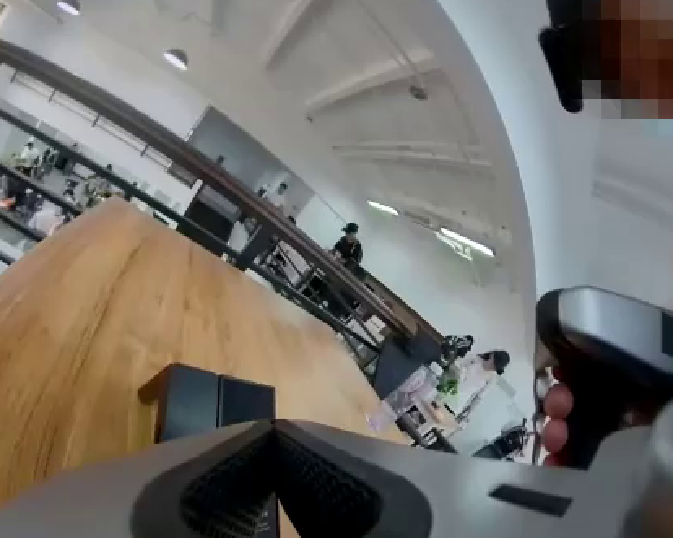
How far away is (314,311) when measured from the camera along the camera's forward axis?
1.195 meters

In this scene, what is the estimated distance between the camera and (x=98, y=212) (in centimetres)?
36.9

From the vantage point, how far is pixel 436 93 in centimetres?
289.0

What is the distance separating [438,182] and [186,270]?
4604 mm

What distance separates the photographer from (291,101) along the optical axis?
5.288 meters

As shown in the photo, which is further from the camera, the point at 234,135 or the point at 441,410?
the point at 234,135

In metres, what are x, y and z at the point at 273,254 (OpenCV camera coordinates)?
(-1.025, -0.257, 3.997)

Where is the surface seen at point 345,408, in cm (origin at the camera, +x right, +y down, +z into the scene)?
(3.4, 33.6, 54.7)

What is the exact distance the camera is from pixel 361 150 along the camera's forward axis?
17.109ft

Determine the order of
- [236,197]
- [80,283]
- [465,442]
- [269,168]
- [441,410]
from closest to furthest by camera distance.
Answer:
[80,283]
[236,197]
[441,410]
[465,442]
[269,168]

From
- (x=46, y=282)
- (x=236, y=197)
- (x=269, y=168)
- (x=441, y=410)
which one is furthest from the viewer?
(x=269, y=168)

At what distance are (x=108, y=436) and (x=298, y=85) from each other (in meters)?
6.182

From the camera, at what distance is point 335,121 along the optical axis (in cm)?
501.3

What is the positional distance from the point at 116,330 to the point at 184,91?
662.5 cm

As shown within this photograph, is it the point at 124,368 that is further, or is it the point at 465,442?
the point at 465,442

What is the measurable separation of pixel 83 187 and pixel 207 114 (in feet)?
14.361

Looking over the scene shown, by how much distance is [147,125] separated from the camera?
0.571 metres

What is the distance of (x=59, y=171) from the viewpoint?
4073 mm

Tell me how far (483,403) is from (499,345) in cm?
101.6

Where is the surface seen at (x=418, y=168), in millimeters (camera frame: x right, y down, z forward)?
(1502, -1797, 4391)

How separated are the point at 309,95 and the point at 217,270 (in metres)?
5.646

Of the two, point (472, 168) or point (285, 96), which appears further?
point (285, 96)

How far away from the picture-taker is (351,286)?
1.190 meters
